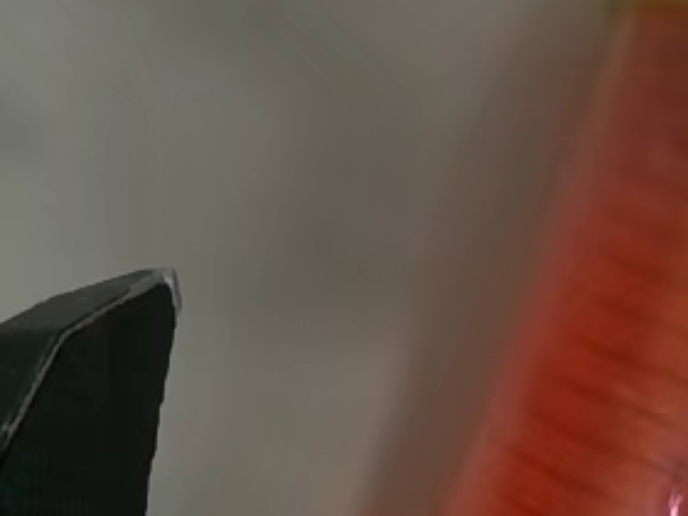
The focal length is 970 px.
Prompt: Let me know the depth of pixel [148, 266]. Roughly is fine.
Response: 12cm

Prompt: What's the depth to pixel [630, 308]? Roughly is fine.
Response: 11cm

Prompt: Tell me the distance between the camera and pixel [504, 401]. Roughly is fine.
Response: 12cm

